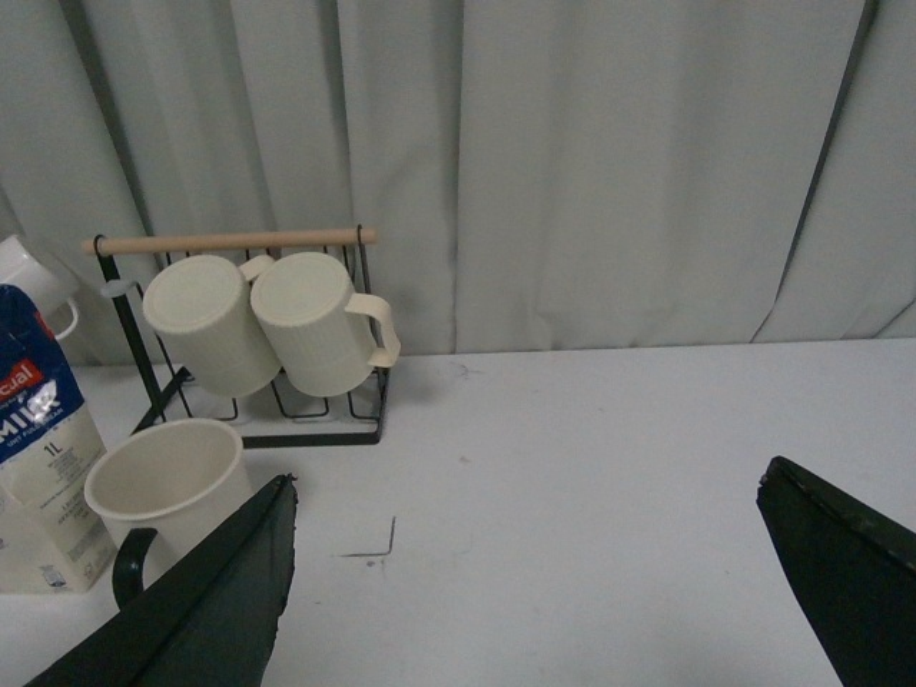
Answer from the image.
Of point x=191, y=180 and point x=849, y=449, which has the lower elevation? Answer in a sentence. It's point x=849, y=449.
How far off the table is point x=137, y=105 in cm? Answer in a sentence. It's 26.7 cm up.
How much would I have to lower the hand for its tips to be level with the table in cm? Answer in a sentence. I'd estimate 25.8 cm.
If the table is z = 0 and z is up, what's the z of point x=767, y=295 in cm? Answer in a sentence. It's 7.0 cm up.
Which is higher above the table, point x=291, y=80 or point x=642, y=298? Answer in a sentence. Point x=291, y=80 is higher.
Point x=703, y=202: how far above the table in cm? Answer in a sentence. Its height is 17.3 cm.
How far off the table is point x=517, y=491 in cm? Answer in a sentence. Its height is 0.0 cm.
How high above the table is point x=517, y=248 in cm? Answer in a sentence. It's 13.2 cm up.
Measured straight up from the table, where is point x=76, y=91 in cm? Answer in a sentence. Its height is 28.0 cm.
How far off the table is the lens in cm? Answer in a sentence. It's 32.9 cm up.
